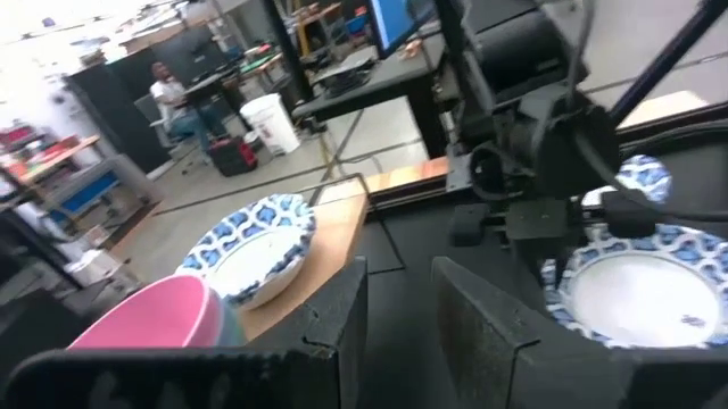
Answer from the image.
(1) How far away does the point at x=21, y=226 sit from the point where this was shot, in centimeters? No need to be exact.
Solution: That's 265 cm.
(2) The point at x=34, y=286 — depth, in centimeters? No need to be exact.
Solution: Roughly 337 cm.
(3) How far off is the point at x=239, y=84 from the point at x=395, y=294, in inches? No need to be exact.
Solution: I'd say 178 in.
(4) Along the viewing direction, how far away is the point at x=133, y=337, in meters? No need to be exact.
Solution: 0.31 m or so.
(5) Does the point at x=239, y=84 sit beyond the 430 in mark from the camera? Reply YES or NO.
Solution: NO
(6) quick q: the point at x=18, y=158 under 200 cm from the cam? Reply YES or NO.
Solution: NO
